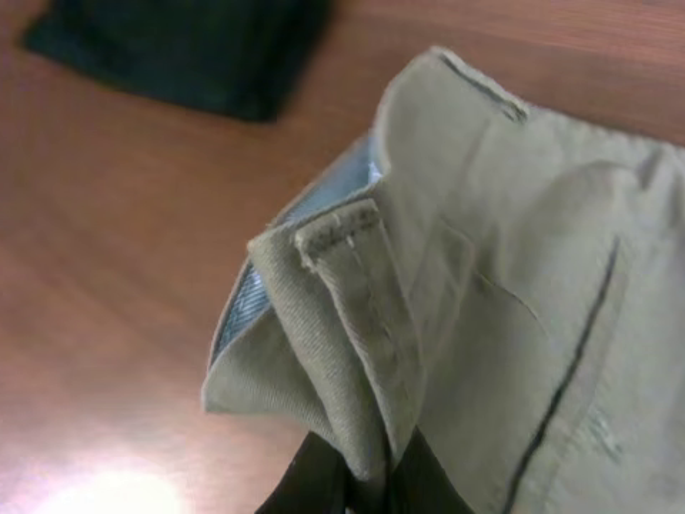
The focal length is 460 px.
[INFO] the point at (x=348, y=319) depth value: 78 millimeters
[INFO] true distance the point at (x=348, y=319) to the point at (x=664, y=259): 195 millimeters
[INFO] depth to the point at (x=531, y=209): 238 millimeters
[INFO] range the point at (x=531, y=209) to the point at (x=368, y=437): 195 millimeters
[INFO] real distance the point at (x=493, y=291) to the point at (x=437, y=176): 75 millimeters
